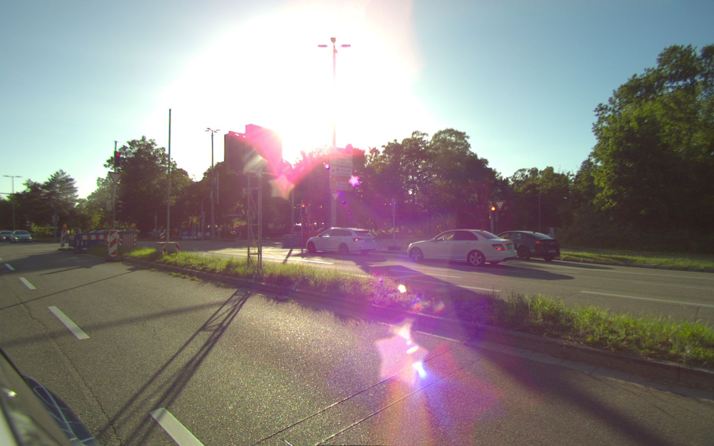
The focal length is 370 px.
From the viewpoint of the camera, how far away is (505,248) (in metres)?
13.8

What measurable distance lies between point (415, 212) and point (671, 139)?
155 feet

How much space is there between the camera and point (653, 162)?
2227 cm

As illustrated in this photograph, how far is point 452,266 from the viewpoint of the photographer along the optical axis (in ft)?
46.9

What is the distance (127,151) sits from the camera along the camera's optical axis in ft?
214

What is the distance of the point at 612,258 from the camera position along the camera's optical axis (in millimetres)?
17535

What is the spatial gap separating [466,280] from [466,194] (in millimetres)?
69219

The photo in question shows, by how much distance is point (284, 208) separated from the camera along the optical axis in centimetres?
6338

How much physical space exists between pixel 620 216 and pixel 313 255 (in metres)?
19.7

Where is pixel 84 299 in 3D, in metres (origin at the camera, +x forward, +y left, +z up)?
(7.82, 5.63, -1.58)

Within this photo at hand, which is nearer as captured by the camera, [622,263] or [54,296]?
[54,296]

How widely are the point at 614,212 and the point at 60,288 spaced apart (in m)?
28.4

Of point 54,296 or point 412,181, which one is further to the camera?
point 412,181

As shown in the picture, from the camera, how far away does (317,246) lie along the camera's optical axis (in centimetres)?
2102

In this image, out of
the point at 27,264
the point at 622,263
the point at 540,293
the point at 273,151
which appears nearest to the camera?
the point at 540,293

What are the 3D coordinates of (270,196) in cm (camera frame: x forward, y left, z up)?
(6439, 1401, 423)

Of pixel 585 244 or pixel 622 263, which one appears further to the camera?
pixel 585 244

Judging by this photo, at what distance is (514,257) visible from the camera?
14015 mm

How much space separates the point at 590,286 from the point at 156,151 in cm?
7258

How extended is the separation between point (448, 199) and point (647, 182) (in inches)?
1901

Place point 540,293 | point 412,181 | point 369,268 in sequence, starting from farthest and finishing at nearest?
point 412,181 → point 369,268 → point 540,293

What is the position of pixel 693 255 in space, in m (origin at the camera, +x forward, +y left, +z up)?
(18.68, -17.24, -1.67)

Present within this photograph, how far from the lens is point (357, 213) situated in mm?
70771
